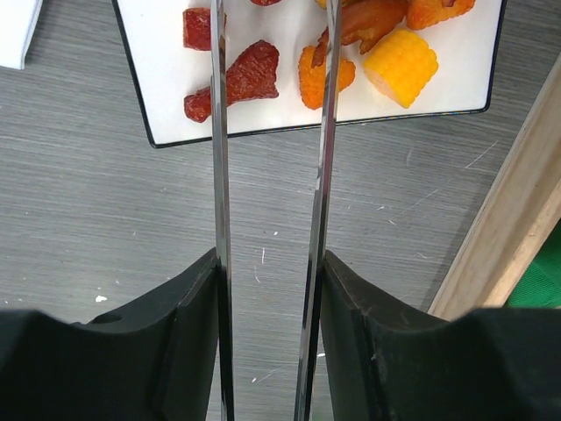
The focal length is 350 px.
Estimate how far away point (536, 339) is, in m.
0.03
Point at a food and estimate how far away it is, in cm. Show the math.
Pixel: (401, 63)
Edge pixels: (376, 46), (425, 83)
Apparent span = √((425 - 376)² + (83 - 46)²) = 61 px
True span ≈ 3.4 cm
Depth = focal length × true span / apparent span = 350 × 3.4 / 61 = 19.5 cm
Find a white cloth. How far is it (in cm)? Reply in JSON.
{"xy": [18, 13], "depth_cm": 18.4}
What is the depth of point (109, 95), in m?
0.22
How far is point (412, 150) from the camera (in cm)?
25.1
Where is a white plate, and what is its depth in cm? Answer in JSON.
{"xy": [168, 70], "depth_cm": 19.9}
